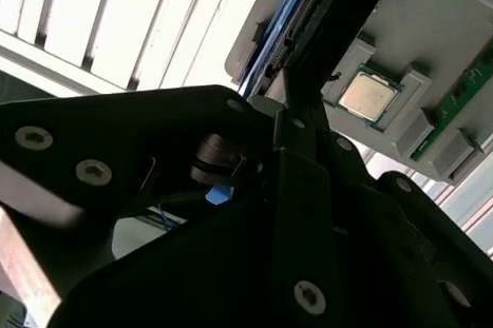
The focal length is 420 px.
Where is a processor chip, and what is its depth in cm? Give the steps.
Pixel: (367, 96)
Edges: (355, 114), (380, 78)
Apparent size = sqrt((380 - 355)**2 + (114 - 78)**2) = 44 px
Actual size ~ 3.1 cm
Distance = focal length * actual size / apparent size = 420 * 3.1 / 44 = 29.6 cm
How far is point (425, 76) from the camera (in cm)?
29.0
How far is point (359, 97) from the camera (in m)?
0.301
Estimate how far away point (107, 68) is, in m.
0.335
